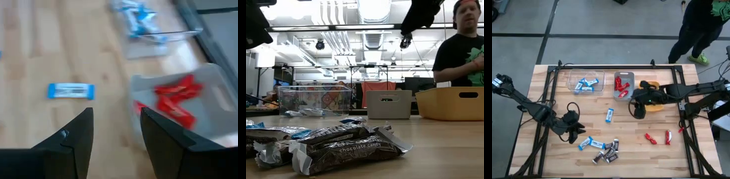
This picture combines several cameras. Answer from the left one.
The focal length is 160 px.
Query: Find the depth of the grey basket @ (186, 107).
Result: The grey basket @ (186, 107) sits about 15 inches away.
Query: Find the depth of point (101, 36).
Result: Point (101, 36) sits about 16 inches away.
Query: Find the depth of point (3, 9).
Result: Point (3, 9) sits about 15 inches away.
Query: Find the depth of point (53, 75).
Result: Point (53, 75) sits about 14 inches away.
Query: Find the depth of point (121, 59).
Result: Point (121, 59) sits about 16 inches away.
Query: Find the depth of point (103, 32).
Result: Point (103, 32) sits about 17 inches away.
